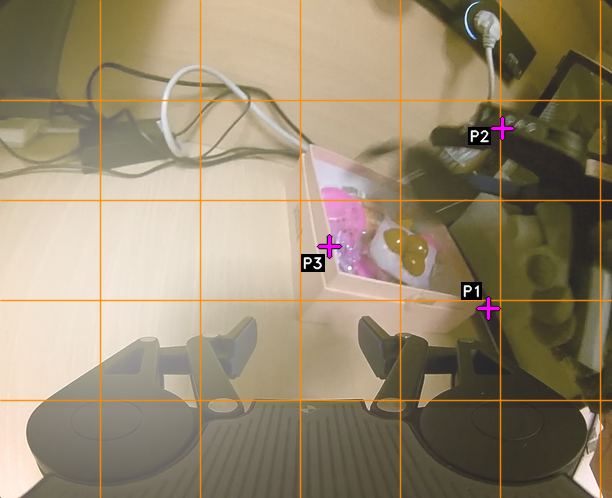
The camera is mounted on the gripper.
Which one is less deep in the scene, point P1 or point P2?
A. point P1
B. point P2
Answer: B
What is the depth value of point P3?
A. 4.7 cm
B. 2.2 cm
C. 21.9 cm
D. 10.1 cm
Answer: C
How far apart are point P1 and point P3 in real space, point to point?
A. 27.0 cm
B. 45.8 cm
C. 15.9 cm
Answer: A
